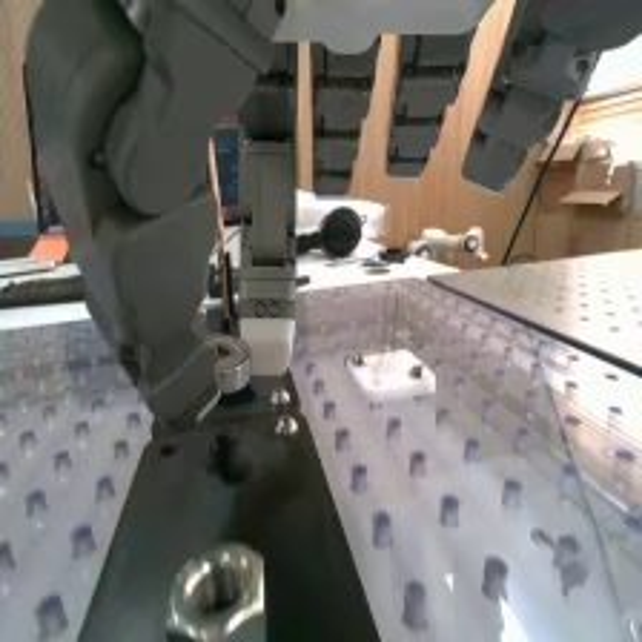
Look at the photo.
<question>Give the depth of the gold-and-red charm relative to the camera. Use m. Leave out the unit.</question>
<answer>not found</answer>
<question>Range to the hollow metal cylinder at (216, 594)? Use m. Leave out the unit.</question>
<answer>0.096</answer>
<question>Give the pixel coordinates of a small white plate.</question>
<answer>(391, 379)</answer>
